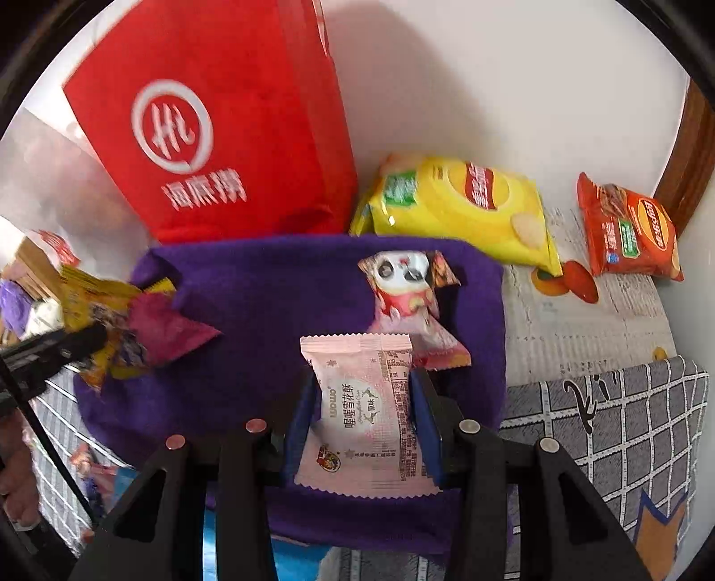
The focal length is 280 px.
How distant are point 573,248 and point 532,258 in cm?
9.2

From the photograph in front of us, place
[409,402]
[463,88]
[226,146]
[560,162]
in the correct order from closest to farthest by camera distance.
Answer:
1. [409,402]
2. [226,146]
3. [463,88]
4. [560,162]

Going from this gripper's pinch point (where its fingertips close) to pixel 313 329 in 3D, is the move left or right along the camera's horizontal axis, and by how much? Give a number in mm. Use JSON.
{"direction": "left", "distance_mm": 38}

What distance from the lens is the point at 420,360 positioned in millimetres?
154

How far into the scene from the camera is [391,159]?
247 mm

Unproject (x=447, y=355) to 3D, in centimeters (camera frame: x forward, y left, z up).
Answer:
(15.5, -5.0, -3.0)

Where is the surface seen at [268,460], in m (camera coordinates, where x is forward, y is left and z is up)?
(0.064, 0.026, -0.043)

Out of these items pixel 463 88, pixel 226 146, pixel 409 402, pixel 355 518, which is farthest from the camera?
pixel 463 88

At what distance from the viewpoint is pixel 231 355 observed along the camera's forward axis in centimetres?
20.1

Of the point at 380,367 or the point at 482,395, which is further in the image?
the point at 482,395

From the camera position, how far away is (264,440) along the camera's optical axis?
0.227 ft

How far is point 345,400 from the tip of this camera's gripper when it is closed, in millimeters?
29

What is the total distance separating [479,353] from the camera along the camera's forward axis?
157mm

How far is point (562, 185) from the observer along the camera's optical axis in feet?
0.83

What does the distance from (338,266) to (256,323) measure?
0.270ft

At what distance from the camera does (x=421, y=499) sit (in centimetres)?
13.2

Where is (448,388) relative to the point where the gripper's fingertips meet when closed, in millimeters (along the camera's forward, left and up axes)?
(27, -50, -15)

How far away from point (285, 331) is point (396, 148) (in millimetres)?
218

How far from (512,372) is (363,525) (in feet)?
0.46

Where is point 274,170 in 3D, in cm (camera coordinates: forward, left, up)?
(16.9, 6.2, 9.3)

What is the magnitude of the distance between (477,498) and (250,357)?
189 millimetres

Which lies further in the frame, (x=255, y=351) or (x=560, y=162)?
(x=560, y=162)

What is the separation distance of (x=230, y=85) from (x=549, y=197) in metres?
0.35

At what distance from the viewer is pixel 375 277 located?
16.5 cm

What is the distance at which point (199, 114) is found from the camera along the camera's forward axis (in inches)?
5.03

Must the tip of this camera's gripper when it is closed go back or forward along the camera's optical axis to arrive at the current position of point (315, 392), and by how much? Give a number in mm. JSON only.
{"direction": "back", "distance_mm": 26}

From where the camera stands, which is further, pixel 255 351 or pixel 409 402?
pixel 255 351
